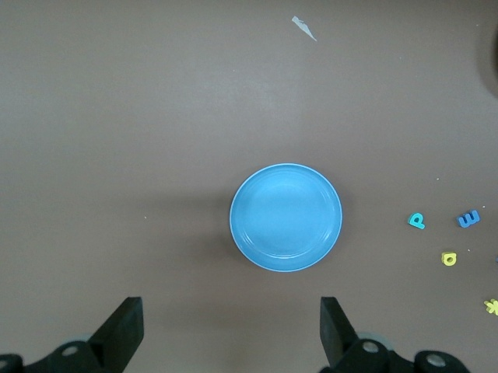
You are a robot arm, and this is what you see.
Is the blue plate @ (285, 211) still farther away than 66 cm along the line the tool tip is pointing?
No
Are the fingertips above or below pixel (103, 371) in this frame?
Above
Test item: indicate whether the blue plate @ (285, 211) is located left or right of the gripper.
Right
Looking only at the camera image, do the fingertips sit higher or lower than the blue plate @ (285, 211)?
Lower
